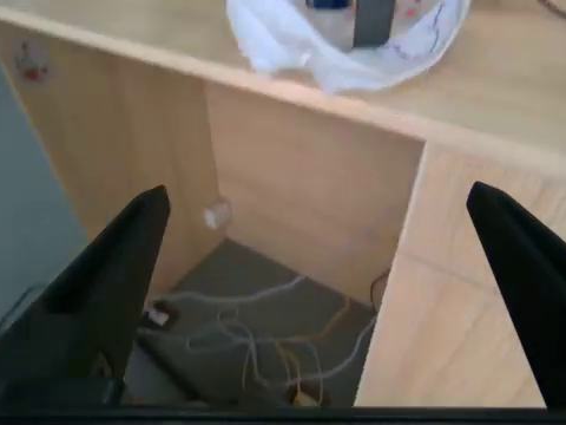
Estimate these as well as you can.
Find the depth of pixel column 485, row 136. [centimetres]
about 29.4 centimetres
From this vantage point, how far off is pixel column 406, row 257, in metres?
about 0.422 metres
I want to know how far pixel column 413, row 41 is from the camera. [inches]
about 13.4 inches
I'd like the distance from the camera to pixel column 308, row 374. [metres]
about 1.081 metres
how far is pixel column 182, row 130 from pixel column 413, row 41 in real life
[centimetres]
about 89.5 centimetres
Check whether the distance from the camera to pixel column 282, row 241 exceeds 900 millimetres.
yep
